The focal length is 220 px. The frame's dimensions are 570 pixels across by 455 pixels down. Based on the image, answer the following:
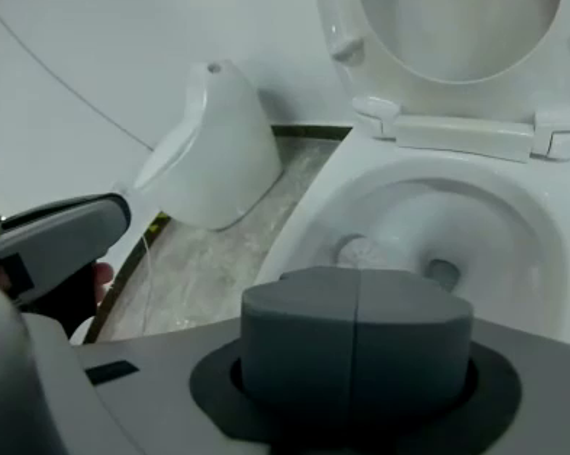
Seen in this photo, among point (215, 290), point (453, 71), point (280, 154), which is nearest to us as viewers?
point (453, 71)

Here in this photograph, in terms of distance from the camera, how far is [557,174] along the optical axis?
0.354ft

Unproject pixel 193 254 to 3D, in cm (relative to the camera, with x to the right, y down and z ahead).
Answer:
(-45.9, 13.7, 113.9)

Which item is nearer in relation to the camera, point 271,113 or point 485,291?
point 485,291

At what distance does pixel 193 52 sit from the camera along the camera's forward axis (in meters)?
1.135

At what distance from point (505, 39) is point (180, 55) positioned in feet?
5.169

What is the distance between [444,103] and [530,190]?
0.461ft

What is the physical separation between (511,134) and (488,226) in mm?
160

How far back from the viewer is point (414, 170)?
0.248 metres

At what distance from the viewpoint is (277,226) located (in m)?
0.905

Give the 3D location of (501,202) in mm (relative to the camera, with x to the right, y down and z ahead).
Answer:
(255, -22, 178)

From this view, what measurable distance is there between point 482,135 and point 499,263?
20.3 cm

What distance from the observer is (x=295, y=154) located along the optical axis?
1100mm

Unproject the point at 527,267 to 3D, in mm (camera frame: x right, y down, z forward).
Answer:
(277, 63, 158)

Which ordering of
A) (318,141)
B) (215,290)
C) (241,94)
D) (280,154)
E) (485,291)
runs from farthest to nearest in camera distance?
(280,154) → (318,141) → (215,290) → (241,94) → (485,291)

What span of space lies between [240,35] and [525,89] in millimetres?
1106

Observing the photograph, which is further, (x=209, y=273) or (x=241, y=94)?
(x=209, y=273)

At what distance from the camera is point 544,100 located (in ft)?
0.299

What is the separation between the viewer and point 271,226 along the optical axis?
0.921 meters

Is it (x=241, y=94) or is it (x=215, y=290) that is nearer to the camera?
(x=241, y=94)

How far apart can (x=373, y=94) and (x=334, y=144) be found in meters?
0.760

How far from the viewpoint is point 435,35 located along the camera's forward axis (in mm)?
161

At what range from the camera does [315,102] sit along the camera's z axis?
0.847 meters
